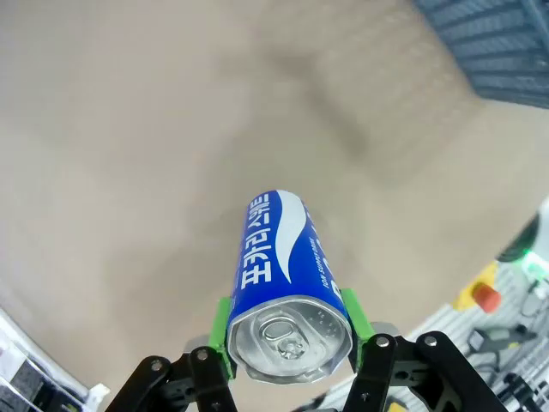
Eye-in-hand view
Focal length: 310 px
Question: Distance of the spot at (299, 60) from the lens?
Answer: Around 9.0 in.

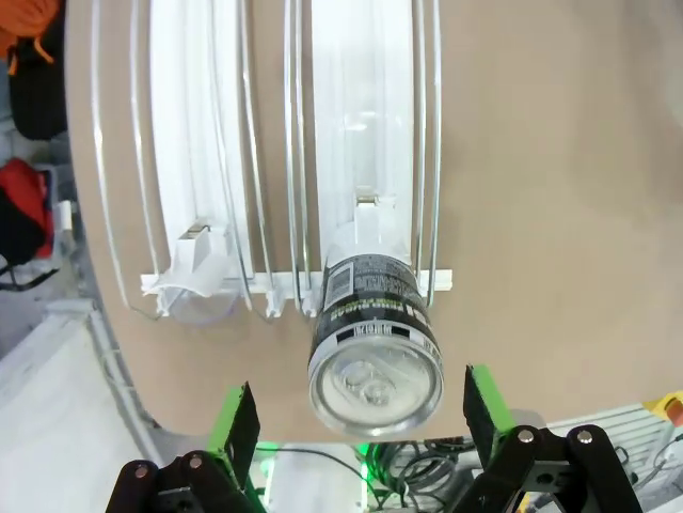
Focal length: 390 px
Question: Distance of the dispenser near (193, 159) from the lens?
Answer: Around 10.2 in.

